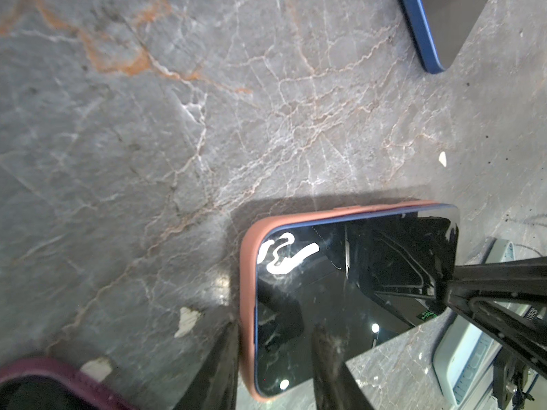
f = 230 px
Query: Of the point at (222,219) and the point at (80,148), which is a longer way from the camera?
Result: The point at (222,219)
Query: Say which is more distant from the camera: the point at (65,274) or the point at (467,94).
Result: The point at (467,94)
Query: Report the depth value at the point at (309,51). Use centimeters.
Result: ~10.1 cm
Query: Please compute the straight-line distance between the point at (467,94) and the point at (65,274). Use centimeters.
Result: ~25.5 cm
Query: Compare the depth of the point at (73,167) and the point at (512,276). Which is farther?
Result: The point at (512,276)
